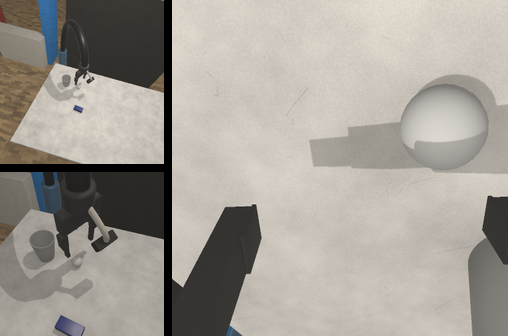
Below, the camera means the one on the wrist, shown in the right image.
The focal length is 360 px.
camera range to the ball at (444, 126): 12.6 cm
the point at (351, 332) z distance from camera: 25.9 cm
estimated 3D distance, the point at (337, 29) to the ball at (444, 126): 5.8 cm
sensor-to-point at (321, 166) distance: 18.0 cm
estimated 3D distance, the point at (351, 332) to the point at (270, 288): 7.0 cm
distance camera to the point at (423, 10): 13.5 cm
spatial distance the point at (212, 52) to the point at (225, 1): 2.2 cm
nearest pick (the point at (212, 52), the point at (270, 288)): the point at (212, 52)
